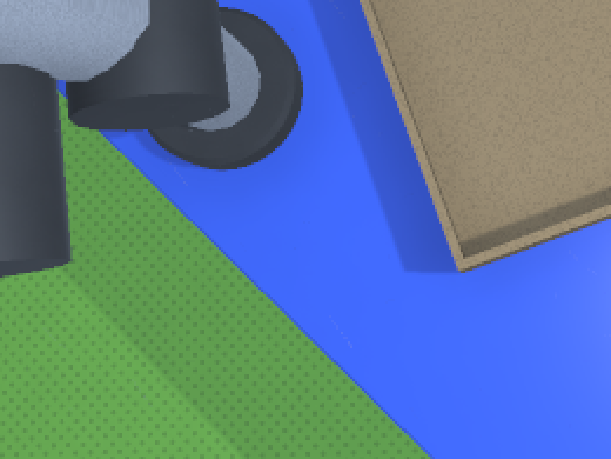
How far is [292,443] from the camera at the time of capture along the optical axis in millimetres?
1354

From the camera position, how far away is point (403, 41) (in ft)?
2.21

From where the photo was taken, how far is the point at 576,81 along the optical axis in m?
0.65

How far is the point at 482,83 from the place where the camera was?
0.66 meters

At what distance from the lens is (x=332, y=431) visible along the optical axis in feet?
4.41

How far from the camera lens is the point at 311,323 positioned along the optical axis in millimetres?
677

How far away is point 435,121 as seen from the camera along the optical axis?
26.24 inches

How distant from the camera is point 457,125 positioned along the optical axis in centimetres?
66.4
